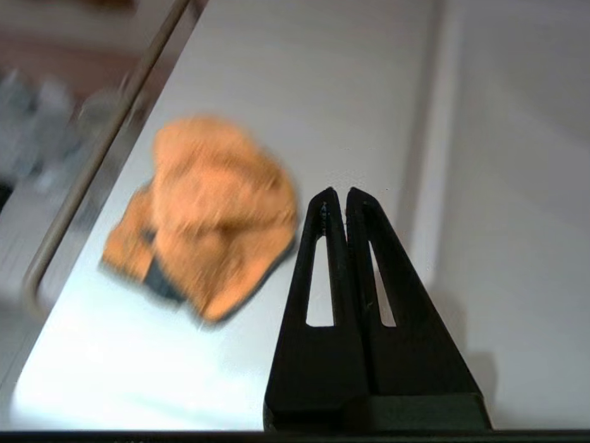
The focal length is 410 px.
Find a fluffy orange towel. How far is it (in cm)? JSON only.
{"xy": [208, 225], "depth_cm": 23.8}
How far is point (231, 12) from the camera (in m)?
0.42
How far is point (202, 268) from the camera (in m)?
0.24
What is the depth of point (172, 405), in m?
0.25
